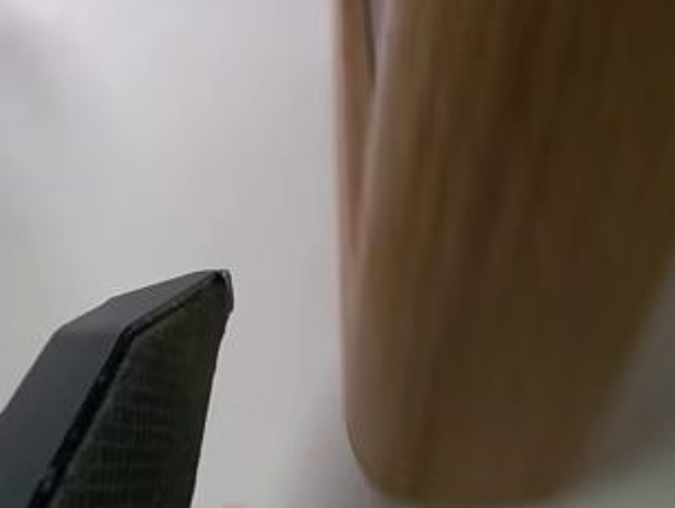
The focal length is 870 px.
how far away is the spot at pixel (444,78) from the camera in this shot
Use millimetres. 81 mm
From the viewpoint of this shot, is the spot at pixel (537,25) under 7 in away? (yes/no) yes
